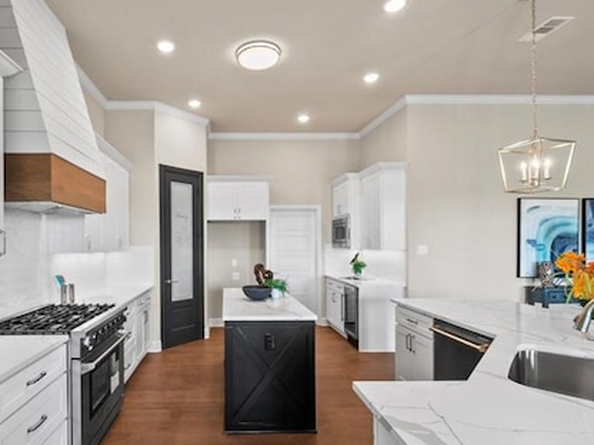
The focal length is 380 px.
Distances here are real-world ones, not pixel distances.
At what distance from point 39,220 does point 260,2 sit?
2.50 meters

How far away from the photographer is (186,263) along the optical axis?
212 inches

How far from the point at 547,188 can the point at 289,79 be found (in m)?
2.85

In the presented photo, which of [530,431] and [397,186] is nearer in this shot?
[530,431]

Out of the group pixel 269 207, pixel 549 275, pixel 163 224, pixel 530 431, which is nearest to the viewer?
pixel 530 431

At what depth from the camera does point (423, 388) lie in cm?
138

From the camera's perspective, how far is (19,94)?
2195mm

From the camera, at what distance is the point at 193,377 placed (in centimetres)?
391

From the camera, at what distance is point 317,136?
686 centimetres

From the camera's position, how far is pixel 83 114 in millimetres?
3035

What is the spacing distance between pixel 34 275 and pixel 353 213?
4.25m

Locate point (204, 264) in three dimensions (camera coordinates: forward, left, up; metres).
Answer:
(5.60, 1.41, -0.65)

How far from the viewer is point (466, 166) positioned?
5.27 metres

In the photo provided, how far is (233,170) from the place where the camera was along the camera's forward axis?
262 inches

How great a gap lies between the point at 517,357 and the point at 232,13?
10.4 feet

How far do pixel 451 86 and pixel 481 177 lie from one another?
1.25m

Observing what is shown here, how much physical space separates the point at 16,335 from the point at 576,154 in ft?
21.6

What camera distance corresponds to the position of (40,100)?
2242 mm

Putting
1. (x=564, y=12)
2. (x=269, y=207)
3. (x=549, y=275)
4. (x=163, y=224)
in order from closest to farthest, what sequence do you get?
1. (x=549, y=275)
2. (x=564, y=12)
3. (x=163, y=224)
4. (x=269, y=207)

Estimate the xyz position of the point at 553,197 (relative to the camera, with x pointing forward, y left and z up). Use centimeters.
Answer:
(538, -334, 30)

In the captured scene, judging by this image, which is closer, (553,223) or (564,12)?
(564,12)

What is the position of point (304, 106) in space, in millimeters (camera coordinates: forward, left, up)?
(5465, -79, 1599)

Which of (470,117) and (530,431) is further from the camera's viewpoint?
(470,117)
